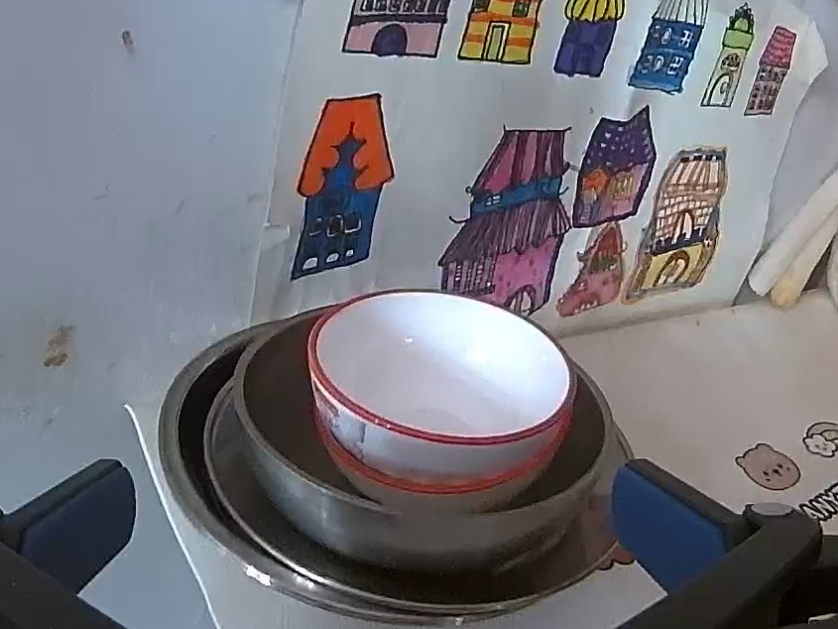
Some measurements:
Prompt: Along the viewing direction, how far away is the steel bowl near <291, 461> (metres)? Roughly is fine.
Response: around 0.21 metres

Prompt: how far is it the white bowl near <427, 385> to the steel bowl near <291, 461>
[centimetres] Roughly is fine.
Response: around 5 centimetres

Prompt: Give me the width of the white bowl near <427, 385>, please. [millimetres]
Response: around 84 millimetres

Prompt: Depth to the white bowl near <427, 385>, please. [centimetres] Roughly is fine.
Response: around 24 centimetres

